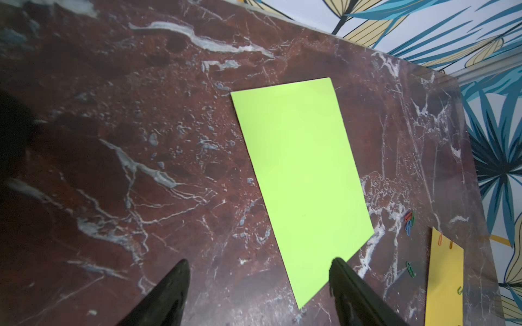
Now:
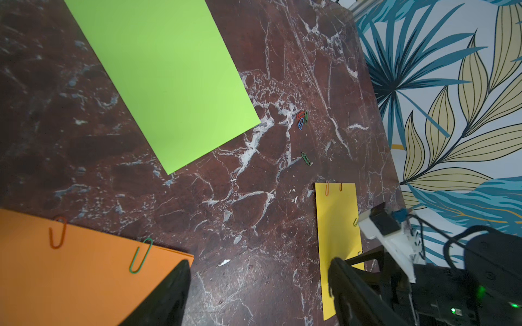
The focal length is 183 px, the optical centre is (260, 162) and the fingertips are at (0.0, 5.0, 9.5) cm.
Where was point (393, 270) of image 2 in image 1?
out of view
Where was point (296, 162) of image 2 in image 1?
[401, 275]
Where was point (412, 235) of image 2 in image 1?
out of view
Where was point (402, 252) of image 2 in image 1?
out of view
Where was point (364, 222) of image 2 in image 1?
out of view
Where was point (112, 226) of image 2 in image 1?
out of view
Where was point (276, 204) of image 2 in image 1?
out of view
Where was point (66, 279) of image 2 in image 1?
out of view
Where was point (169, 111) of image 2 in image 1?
[305, 236]
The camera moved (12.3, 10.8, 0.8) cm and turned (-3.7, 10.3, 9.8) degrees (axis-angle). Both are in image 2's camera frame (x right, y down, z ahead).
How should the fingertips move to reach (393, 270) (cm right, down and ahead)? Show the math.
Match in image 1: out of view, so can't triangulate
Depth by eye: about 25.5 cm
Right of the camera: about 18.6 cm
Down from the camera: about 14.2 cm
Offset = (right, down, depth) - fingertips = (18.6, 14.2, 25.5) - (0.0, 5.0, 9.5) = (18.6, 9.2, 16.0) cm
Between the fingers? no
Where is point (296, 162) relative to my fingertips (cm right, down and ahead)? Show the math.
Match in image 1: (401, 275)
Lens distortion: small
Without the rotation = (401, 275) rotated by (3.7, -10.3, -9.8) degrees = (365, 229)
Parallax in x = 365 - 296 = 69 px
Pixels from centre = 365 - 260 = 105 px
Depth = (focal length * move right - pixels from centre * move ahead) / parallax = (183 * 12.3 - 105 * 0.8) / 69 = (2250.9 - 84) / 69 = 2166.9 / 69 = 31.4 cm
Right of the camera = (x - centre x) * depth / focal length = (296 - 260) * 31.4 / 183 = 6.2 cm
Down from the camera = (y - centre y) * depth / focal length = (162 - 162) * 31.4 / 183 = 0.0 cm
Offset = (right, down, depth) - fingertips = (6.2, 0.0, 31.4) - (0.0, 5.0, 9.5) = (6.2, -5.0, 21.9) cm
Between the fingers? no
